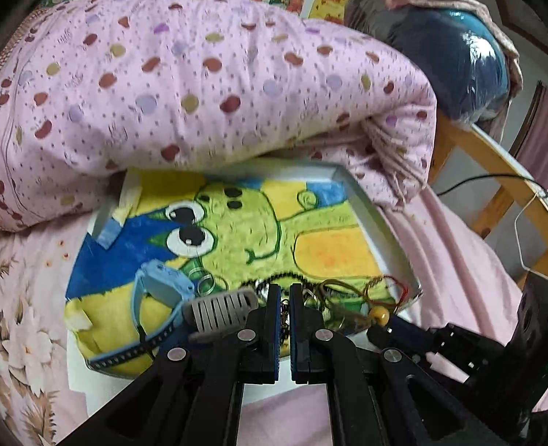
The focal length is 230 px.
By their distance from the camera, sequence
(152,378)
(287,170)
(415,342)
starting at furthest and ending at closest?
(287,170), (415,342), (152,378)

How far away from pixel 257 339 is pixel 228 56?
0.763 ft

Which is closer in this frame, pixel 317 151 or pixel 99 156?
pixel 99 156

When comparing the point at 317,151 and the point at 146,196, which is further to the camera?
the point at 317,151

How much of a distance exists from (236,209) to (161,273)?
0.14m

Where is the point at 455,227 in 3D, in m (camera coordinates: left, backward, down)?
(-0.351, -0.329, 0.005)

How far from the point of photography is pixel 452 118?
0.30 m

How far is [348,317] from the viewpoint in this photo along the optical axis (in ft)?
0.61

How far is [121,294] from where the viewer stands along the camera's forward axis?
17.3cm

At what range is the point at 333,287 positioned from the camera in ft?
0.76

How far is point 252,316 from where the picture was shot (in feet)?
0.30

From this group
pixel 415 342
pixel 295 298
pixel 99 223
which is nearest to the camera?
pixel 295 298

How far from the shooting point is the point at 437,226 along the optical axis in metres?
0.34

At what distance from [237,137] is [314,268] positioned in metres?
0.16

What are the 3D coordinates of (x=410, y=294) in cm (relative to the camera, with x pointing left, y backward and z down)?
(-16.1, -22.0, 8.3)

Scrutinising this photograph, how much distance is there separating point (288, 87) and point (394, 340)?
0.779 feet

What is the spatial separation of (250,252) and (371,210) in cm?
18.2

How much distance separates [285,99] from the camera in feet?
0.64

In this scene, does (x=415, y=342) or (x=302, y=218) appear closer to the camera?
(x=415, y=342)

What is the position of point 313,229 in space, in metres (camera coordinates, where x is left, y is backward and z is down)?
(-0.051, -0.287, 0.008)

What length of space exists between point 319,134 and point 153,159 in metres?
0.24

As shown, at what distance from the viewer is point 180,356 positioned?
0.204ft

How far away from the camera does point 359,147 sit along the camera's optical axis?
357 millimetres
